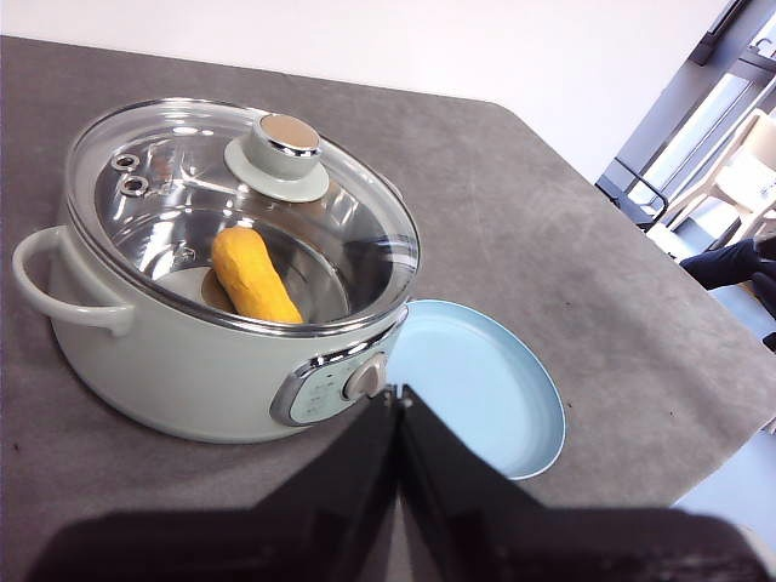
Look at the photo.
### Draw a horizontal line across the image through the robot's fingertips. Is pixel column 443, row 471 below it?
yes

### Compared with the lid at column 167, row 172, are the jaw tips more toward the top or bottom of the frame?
bottom

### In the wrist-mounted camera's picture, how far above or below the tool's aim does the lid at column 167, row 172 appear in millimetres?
15 up

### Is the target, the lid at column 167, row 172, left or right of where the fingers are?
left

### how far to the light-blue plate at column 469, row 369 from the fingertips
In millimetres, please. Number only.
424

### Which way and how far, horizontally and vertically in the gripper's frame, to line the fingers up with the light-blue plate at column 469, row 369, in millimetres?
73 right, 192 down

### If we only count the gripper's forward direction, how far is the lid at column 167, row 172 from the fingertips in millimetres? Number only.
271

